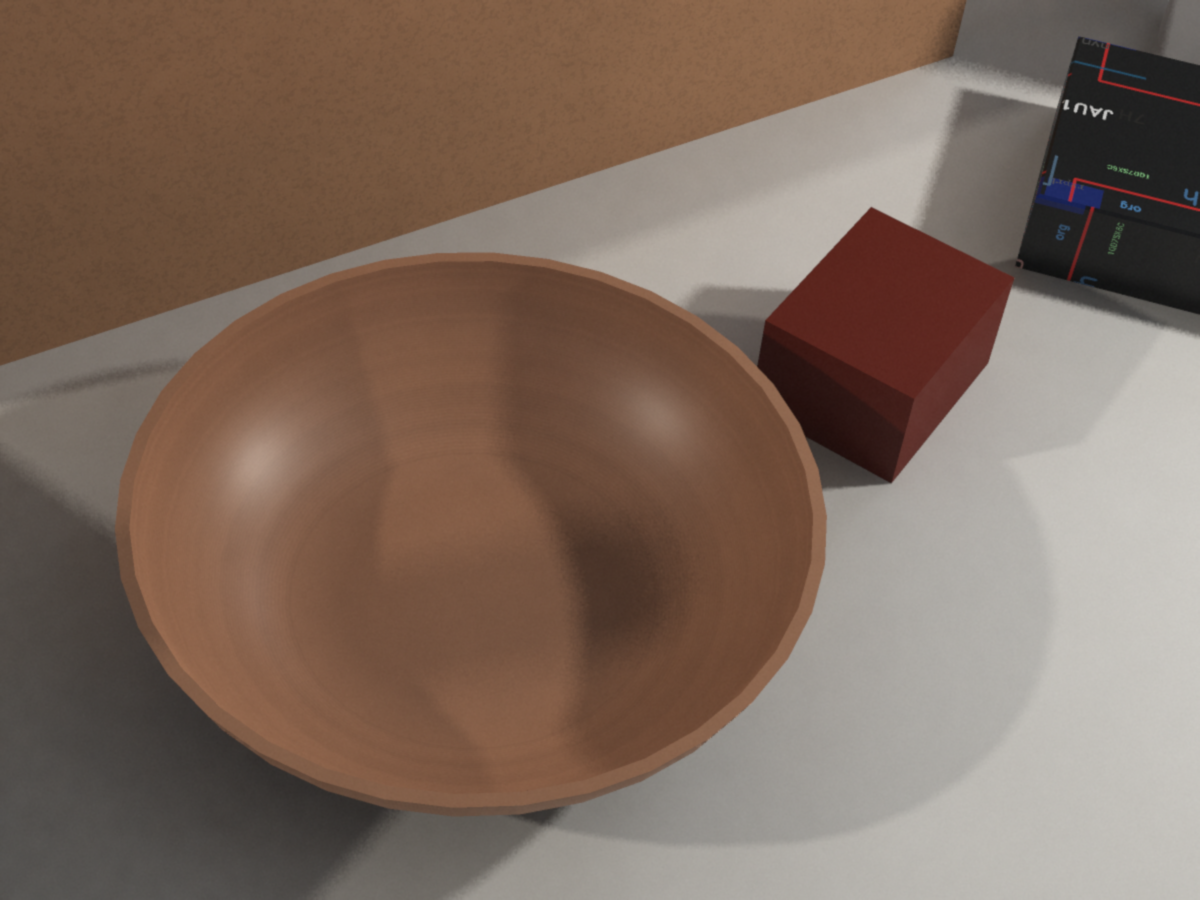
Q1. What's the 3D distance point (495,379) to the bowl at (471,532)? Report lengths in cm.
A1. 4.1

Q2. Judge whether the bowl at (471,532) lies more than 75 cm away from the camera. Yes or no?
A2. no

Q3. hey which is further back, point (495,379) or point (529,838)
A3. point (495,379)

Q4. How far into the scene is the block at (883,341), counting from the camera? Report lengths in cm.
A4. 48.0

Q5. What is the true 3D distance from the block at (883,341) to point (369,515)? Report lengths in cm.
A5. 13.0

Q6. Can you estimate how far point (195,497) is from point (529,838)? Report lengths in cm.
A6. 10.8

Q7. Depth to point (312,702), please. Report lengths in cm.
A7. 43.1

Q8. Depth of point (987,891) from the viewer? Report lengths in cm.
A8. 42.0

